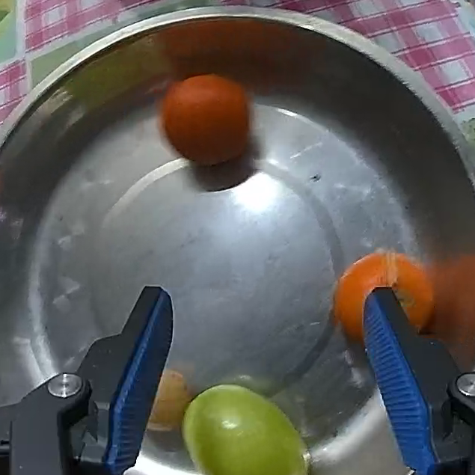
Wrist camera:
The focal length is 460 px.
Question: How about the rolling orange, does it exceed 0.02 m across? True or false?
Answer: true

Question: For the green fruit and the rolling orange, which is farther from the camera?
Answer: rolling orange

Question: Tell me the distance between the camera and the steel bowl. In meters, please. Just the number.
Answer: 0.20

